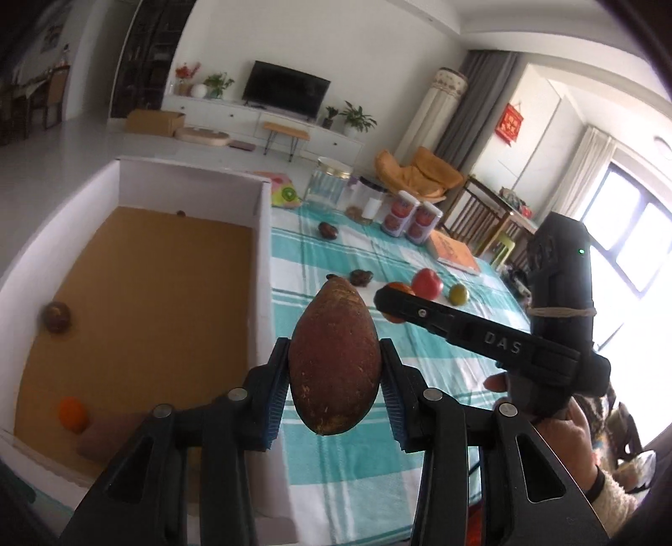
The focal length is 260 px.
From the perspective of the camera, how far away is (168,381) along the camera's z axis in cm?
21.3

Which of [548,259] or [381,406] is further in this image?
[381,406]

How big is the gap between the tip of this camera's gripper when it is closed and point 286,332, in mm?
222

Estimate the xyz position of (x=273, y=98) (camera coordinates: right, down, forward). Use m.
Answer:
(-0.632, -1.925, 2.250)

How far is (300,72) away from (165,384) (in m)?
2.961

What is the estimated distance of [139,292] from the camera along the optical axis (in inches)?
10.45

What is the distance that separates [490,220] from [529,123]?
4.586 feet

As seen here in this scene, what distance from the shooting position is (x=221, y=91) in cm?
205.8

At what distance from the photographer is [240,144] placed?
2291 millimetres

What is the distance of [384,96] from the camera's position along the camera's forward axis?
237.6 centimetres

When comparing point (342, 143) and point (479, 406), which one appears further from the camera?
point (342, 143)

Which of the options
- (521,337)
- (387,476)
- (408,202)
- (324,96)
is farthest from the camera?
(324,96)

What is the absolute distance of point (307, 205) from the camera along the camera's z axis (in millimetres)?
637

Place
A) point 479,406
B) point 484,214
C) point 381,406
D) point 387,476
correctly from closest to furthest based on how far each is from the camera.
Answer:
point 387,476 < point 381,406 < point 479,406 < point 484,214

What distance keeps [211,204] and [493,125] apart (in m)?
2.745

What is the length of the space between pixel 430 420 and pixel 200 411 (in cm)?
7.4

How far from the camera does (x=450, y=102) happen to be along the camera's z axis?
7.072ft

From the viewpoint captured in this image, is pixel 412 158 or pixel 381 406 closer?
pixel 381 406

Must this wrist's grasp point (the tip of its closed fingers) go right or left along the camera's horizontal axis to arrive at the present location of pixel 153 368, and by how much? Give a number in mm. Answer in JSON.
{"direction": "left", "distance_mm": 188}

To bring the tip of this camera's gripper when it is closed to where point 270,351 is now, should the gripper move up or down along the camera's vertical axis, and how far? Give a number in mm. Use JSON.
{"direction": "down", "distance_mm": 23}

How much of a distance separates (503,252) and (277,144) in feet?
8.402

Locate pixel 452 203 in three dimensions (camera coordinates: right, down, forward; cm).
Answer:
(124.9, -78.2, 242.4)

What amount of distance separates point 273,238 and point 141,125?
105.12 inches

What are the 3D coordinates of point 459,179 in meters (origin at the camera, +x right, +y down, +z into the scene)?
(1.224, -0.945, 2.162)

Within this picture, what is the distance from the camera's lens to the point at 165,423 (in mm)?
56

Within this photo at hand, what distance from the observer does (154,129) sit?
1.830 metres

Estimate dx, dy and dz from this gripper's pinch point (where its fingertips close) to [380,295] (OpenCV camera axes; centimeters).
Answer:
(3.4, -2.3, 5.0)
